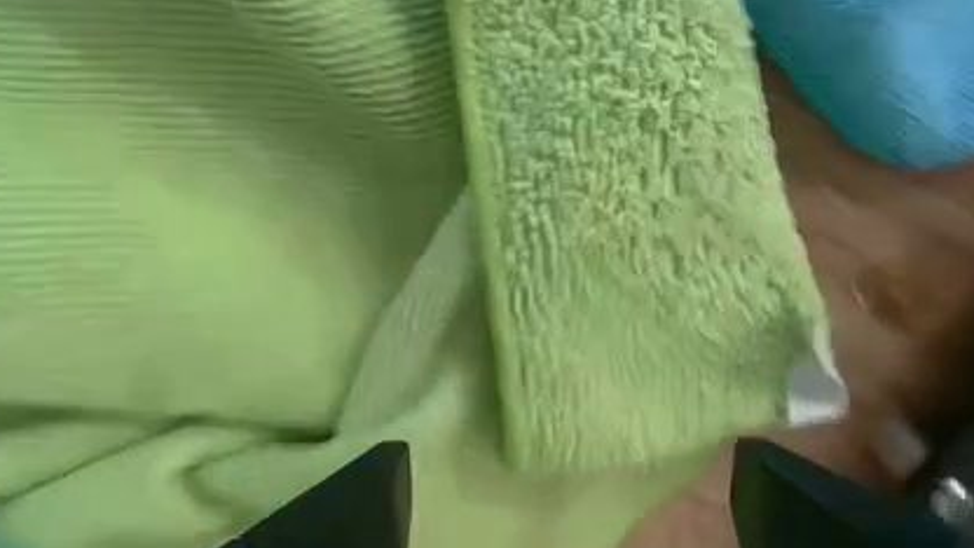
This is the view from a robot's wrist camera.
The yellow-green towel located at (242, 195) won't move. To reach it, does the blue towel located at (958, 31) go up or down in the image? Answer: down
Taking the yellow-green towel located at (242, 195) as reference, does the blue towel located at (958, 31) lie to the right or left of it in the picture? Answer: right
